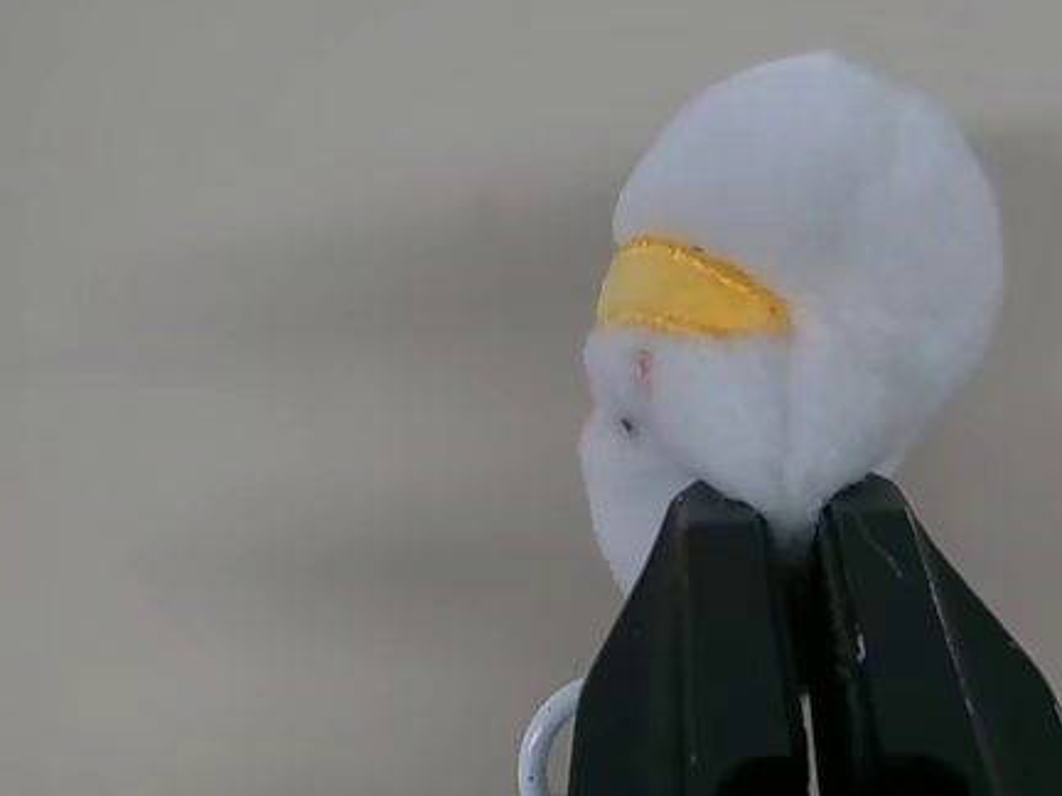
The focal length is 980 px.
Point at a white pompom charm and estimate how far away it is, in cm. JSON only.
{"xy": [802, 278], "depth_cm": 8.7}
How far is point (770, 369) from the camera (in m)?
0.09
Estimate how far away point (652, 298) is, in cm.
9.2
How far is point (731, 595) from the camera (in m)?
0.07
